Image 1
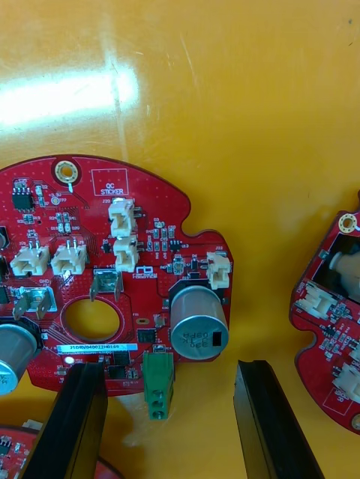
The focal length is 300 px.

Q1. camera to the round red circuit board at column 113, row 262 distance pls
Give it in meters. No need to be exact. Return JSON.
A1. {"estimate_m": 0.09}

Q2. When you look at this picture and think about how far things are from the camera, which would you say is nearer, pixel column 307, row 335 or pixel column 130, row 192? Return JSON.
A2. {"estimate": "pixel column 130, row 192"}

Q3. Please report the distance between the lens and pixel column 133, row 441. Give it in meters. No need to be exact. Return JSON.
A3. {"estimate_m": 0.12}

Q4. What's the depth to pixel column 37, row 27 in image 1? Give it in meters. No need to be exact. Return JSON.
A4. {"estimate_m": 0.08}

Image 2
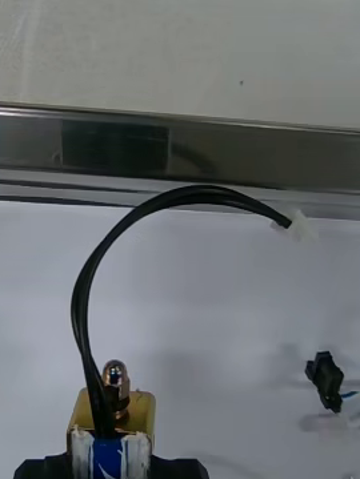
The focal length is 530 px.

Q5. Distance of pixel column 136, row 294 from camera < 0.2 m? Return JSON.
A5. {"estimate": true}

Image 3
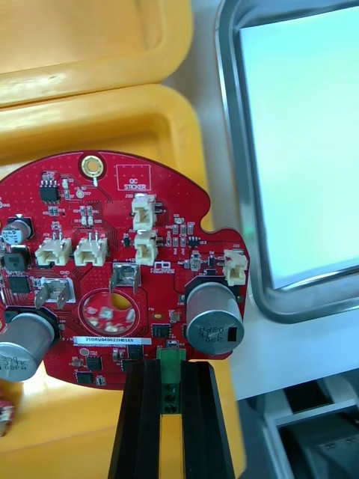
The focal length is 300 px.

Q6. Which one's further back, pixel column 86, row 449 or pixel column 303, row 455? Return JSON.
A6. {"estimate": "pixel column 303, row 455"}

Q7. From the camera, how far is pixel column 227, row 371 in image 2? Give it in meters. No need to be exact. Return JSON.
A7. {"estimate_m": 0.15}

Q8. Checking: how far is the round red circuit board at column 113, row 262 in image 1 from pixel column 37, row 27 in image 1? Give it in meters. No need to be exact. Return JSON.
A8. {"estimate_m": 0.07}

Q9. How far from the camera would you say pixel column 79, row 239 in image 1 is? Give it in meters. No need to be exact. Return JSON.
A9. {"estimate_m": 0.09}

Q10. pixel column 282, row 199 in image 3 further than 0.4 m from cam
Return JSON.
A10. {"estimate": false}

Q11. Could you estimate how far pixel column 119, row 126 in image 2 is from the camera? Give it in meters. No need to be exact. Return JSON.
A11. {"estimate_m": 0.10}

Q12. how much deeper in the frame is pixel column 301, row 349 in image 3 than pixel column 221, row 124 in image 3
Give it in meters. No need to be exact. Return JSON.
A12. {"estimate_m": 0.07}

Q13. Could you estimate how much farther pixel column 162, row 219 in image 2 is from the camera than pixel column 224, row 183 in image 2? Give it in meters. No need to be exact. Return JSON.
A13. {"estimate_m": 0.03}

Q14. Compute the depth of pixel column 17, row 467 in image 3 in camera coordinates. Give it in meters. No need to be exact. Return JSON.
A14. {"estimate_m": 0.27}

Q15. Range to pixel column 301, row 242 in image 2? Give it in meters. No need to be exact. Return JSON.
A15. {"estimate_m": 0.14}

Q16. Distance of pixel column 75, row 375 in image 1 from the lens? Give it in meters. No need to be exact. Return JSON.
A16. {"estimate_m": 0.10}

